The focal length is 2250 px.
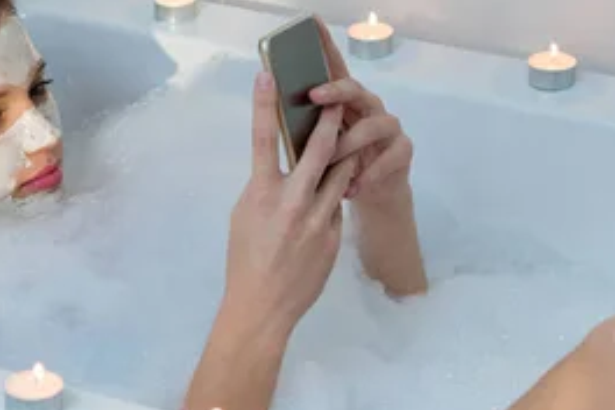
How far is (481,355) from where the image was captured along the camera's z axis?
2128 millimetres

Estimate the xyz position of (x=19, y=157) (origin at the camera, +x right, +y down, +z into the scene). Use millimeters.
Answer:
(-271, -45, 2111)

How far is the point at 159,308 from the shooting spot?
2.18 metres

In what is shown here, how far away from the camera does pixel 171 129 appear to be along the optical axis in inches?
93.6

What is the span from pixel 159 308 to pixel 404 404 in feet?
0.94

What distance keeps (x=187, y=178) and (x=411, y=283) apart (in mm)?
295

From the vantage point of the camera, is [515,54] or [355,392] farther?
[515,54]

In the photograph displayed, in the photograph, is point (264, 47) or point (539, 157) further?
point (539, 157)

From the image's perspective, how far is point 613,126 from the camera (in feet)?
7.27

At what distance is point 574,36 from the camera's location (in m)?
2.39

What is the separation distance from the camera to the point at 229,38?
2.40m

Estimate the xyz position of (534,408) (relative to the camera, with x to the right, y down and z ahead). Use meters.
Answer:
(0.18, 0.16, 1.76)

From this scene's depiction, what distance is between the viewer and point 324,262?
1.90 meters

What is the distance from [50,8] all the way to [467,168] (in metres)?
0.51

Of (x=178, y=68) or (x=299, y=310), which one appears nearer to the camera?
(x=299, y=310)

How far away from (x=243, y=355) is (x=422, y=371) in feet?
0.87

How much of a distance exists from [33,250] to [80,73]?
0.35 m

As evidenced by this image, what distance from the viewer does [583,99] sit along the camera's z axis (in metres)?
2.26

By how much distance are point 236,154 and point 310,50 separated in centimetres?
44

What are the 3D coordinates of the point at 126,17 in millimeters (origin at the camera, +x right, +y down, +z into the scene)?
(-197, -205, 2454)

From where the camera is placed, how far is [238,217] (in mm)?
1894
